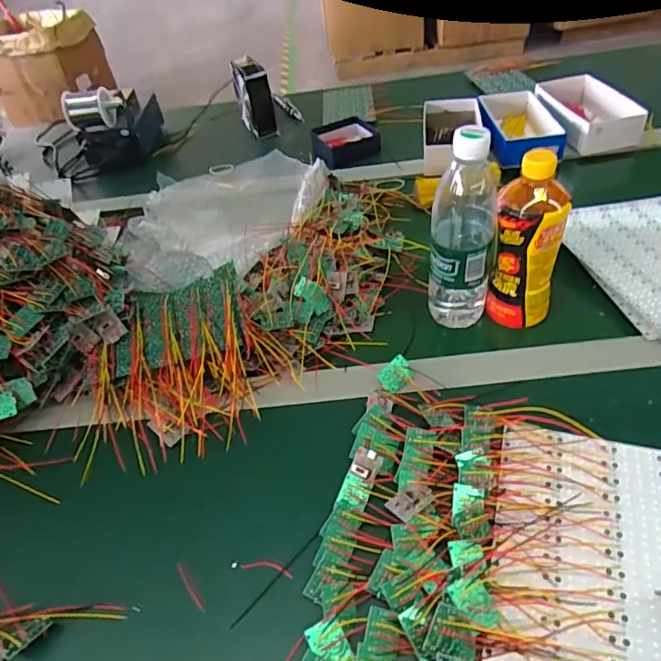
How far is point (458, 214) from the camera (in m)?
0.516
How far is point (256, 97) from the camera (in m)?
1.006
